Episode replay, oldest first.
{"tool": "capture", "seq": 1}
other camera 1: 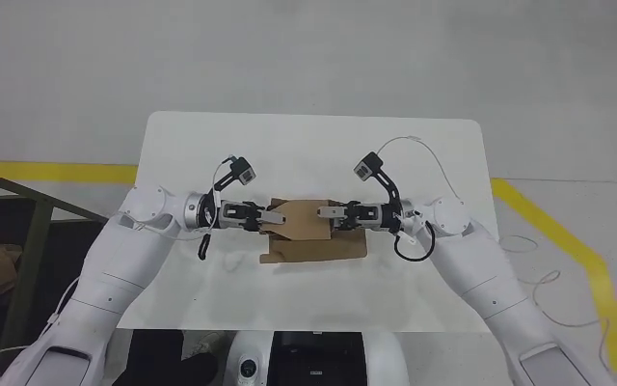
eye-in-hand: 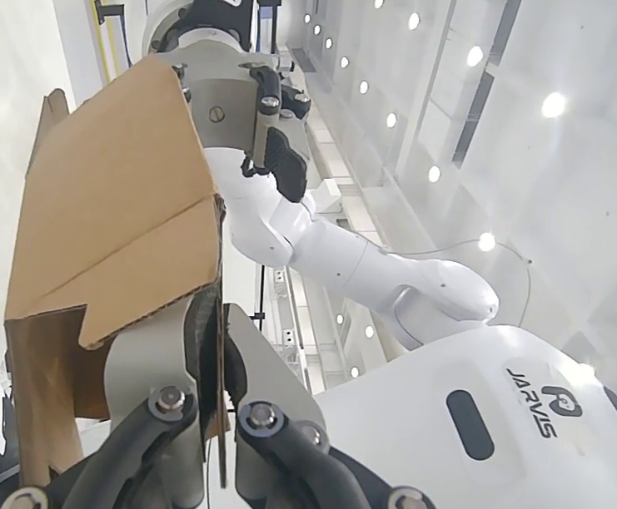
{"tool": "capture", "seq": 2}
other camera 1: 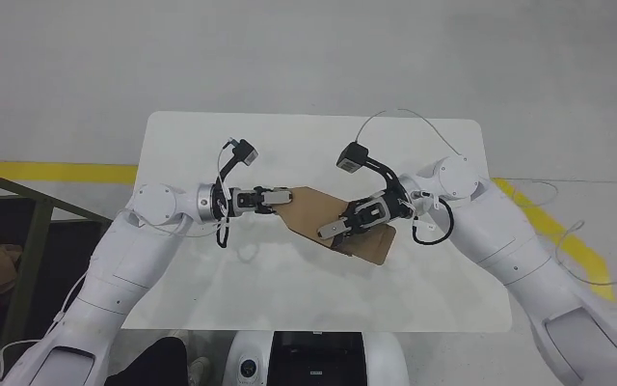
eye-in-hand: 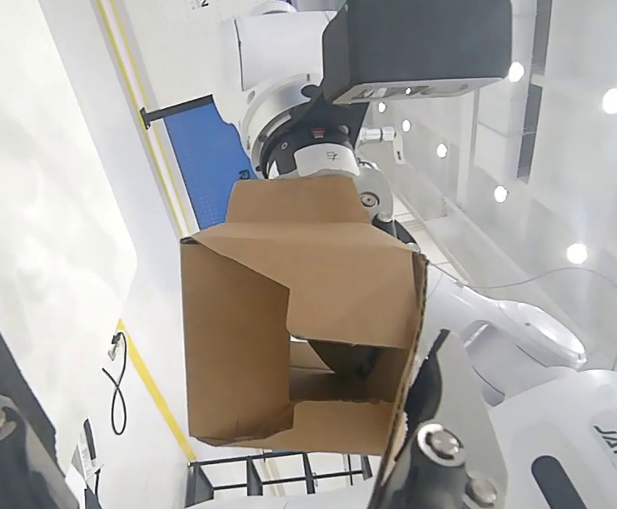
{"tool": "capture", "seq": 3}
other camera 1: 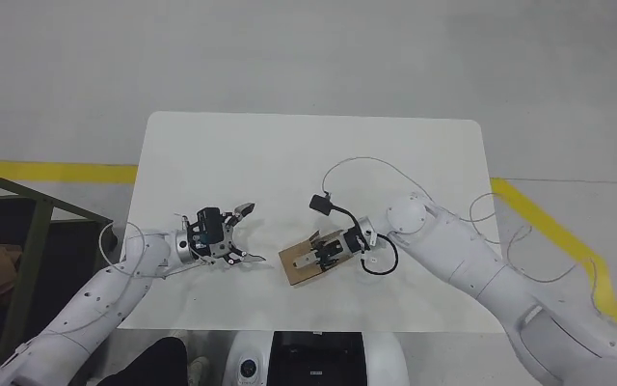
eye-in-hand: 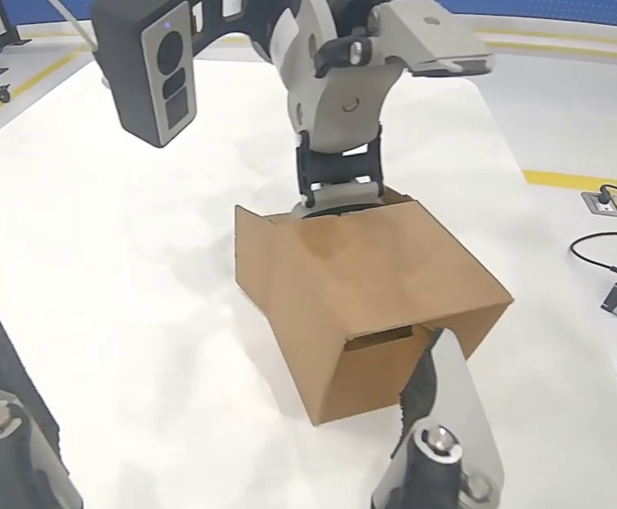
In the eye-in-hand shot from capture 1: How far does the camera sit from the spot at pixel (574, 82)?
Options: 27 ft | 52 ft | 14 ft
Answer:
14 ft
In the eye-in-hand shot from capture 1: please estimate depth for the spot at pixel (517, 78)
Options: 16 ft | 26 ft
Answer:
16 ft
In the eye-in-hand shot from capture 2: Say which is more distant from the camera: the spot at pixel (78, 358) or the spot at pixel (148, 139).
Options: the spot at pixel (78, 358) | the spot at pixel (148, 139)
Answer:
the spot at pixel (148, 139)
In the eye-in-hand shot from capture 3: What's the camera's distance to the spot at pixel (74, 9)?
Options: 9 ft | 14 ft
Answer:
9 ft
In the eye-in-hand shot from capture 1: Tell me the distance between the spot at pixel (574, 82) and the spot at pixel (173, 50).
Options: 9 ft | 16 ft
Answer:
16 ft
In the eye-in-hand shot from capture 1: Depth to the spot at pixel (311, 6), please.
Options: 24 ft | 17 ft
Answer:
24 ft
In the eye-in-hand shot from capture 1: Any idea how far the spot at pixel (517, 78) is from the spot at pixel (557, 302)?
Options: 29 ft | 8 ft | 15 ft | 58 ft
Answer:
8 ft
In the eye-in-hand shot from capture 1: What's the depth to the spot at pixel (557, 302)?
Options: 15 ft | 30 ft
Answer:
15 ft
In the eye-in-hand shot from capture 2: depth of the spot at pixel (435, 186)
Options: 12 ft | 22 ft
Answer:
22 ft
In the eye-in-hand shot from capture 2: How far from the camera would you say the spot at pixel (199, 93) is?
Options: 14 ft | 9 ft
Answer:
9 ft
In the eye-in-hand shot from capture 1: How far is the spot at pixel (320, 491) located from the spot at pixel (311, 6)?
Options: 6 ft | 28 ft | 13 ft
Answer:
28 ft
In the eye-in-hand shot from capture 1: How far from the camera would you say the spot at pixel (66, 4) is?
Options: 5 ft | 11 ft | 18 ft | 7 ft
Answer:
7 ft
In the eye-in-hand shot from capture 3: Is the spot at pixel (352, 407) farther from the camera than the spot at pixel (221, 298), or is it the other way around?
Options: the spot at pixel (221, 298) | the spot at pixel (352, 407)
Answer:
the spot at pixel (221, 298)
